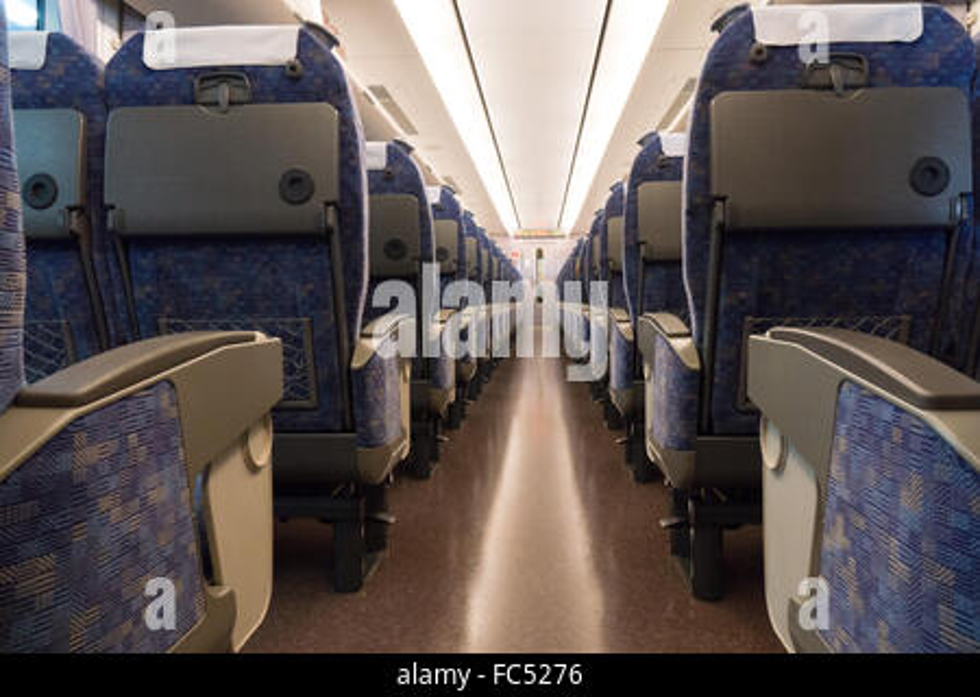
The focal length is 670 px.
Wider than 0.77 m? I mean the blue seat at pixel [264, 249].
nope
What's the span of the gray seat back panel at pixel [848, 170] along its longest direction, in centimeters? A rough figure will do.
Probably 44 cm.
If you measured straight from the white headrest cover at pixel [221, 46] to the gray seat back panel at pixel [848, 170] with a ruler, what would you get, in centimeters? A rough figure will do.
About 112 cm.
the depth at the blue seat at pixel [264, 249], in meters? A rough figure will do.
I'd estimate 1.29 m.
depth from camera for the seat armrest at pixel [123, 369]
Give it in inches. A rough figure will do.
Around 26 in.
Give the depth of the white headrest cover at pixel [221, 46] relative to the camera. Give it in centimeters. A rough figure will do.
Roughly 121 cm.
